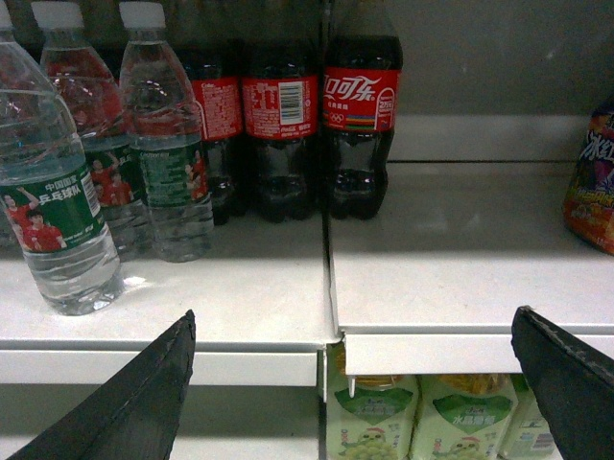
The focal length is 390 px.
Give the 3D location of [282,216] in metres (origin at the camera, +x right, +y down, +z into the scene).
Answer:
(-0.036, -0.025, 0.443)

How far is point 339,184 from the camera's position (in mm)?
426

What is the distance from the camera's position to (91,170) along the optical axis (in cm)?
32.8

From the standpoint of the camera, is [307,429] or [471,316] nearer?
[471,316]

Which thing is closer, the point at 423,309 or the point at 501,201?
the point at 423,309

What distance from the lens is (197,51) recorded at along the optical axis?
35.7cm

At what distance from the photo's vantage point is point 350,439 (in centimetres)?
42.1

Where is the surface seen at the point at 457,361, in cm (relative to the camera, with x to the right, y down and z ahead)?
(10.7, 9.4, 28.9)

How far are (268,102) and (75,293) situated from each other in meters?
0.240

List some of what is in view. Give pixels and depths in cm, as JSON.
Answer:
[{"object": "colourful packet", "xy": [595, 181], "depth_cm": 37.4}]

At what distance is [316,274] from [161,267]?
0.150m

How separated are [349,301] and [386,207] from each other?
0.632 feet

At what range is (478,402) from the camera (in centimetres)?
39.2

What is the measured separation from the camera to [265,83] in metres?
0.367

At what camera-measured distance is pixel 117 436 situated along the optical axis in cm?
6.7

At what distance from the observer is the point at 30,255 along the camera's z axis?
0.276 meters

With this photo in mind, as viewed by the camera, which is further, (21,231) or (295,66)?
(295,66)

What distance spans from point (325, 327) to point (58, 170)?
0.224 metres
